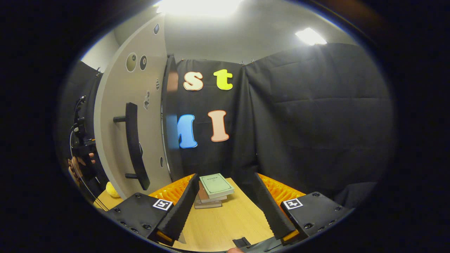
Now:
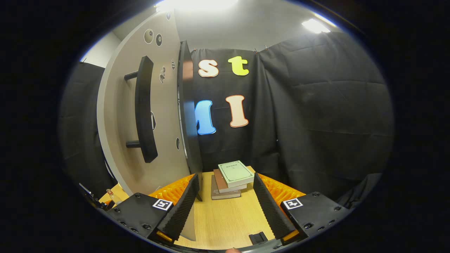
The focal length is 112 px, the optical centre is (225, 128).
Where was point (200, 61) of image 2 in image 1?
[186, 73]
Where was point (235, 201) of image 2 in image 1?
[216, 210]
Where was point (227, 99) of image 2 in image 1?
[209, 114]
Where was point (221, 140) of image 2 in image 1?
[202, 154]
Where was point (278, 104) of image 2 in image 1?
[259, 120]
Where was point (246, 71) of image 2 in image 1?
[230, 85]
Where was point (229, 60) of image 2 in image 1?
[214, 73]
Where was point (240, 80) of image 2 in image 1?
[223, 94]
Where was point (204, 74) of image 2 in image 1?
[189, 87]
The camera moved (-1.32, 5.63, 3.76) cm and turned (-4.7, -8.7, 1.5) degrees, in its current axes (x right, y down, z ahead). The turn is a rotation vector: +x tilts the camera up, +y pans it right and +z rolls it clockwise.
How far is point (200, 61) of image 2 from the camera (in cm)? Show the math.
In image 1: (186, 73)
Lens distortion: too large to triangulate
Estimated depth ≈ 81.6 cm
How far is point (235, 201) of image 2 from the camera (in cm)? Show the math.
In image 1: (216, 210)
Lens distortion: too large to triangulate
Estimated depth ≈ 44.5 cm
